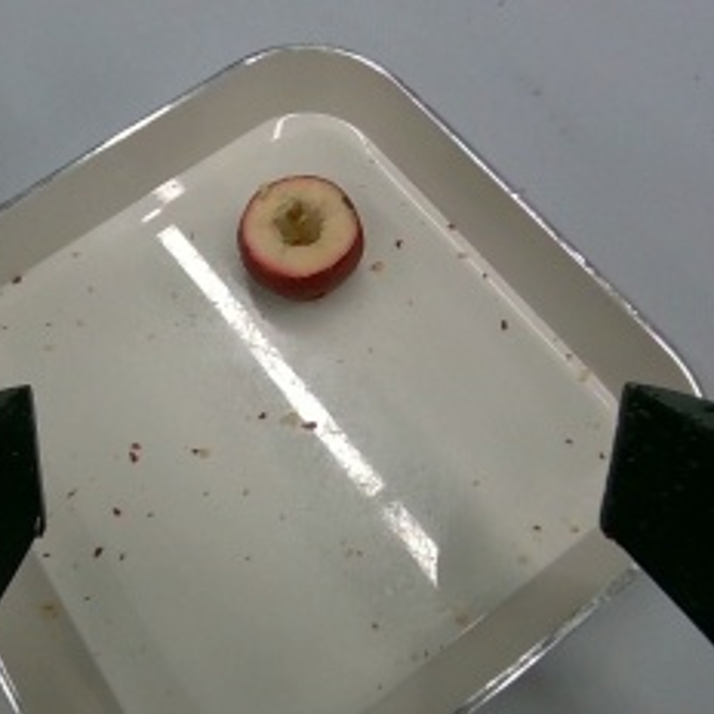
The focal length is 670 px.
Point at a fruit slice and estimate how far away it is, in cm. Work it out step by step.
Pixel: (300, 223)
Edges: (256, 192), (344, 279)
Size in the image = sqrt((344 - 256)^2 + (279 - 192)^2) = 124 px
Physical size ≈ 2.9 cm
Depth = focal length * physical size / size in the image = 670 * 2.9 / 124 = 15.7 cm
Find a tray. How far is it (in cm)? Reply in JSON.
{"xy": [321, 555], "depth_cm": 14.7}
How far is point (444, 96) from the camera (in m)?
0.190
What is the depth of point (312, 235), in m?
0.157
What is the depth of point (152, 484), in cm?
15.5
